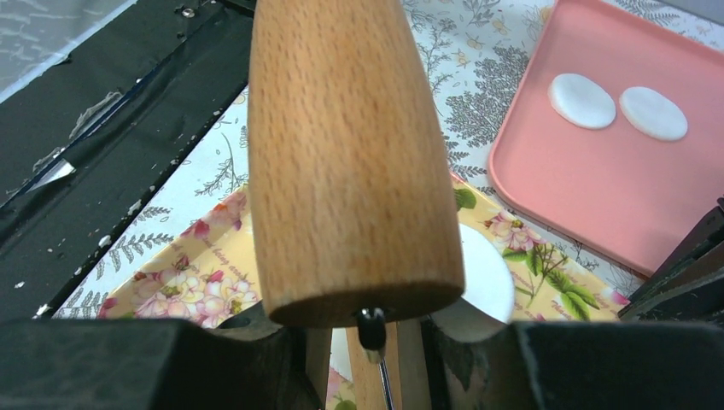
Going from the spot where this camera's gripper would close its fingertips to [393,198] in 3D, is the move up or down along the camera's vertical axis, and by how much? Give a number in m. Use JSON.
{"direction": "up", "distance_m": 0.020}

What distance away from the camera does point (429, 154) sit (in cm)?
7.1

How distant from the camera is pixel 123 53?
0.28 m

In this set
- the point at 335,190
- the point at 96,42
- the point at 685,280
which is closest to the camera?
the point at 335,190

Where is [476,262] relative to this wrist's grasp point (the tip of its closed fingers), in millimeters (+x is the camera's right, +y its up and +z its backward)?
(67, -13, -69)

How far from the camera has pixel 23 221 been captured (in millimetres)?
212

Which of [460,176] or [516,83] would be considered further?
[516,83]

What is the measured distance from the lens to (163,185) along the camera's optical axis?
0.24 meters

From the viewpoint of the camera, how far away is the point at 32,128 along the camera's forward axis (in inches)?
9.34

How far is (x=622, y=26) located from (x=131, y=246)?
502mm

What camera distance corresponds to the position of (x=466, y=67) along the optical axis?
335 millimetres

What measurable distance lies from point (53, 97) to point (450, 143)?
284 millimetres

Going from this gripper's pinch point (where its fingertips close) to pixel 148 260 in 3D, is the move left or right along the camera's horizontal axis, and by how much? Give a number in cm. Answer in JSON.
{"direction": "left", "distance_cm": 11.6}

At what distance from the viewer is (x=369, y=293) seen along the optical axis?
0.06 metres

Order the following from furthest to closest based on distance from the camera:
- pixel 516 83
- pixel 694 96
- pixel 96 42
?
pixel 694 96 > pixel 516 83 > pixel 96 42

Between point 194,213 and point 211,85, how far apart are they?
0.11 m

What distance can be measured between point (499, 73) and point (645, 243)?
18.5 centimetres

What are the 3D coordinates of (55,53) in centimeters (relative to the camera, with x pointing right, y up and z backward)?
(-22.8, 11.5, -26.9)

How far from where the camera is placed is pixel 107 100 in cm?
25.4

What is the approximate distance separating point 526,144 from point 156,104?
283 millimetres

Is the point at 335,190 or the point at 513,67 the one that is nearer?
the point at 335,190

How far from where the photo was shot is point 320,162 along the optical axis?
0.07 metres

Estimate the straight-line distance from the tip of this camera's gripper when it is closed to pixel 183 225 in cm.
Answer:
13.6

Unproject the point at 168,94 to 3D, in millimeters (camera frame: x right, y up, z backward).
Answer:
(-145, 85, -270)

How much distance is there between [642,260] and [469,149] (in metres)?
0.15

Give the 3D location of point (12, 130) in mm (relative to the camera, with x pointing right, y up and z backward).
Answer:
(-227, 51, -235)

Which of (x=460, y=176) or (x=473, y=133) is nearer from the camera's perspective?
(x=460, y=176)
